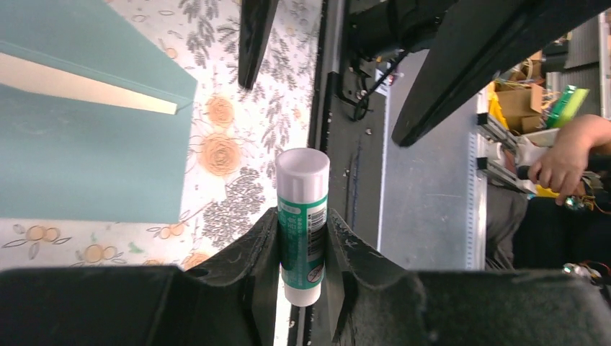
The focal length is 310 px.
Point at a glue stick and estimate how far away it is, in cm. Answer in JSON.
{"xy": [302, 163], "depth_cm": 10.9}
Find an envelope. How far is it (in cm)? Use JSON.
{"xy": [96, 91], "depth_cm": 22.8}
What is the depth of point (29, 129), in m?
0.202
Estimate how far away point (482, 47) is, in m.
0.089
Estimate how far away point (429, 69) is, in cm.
11.9
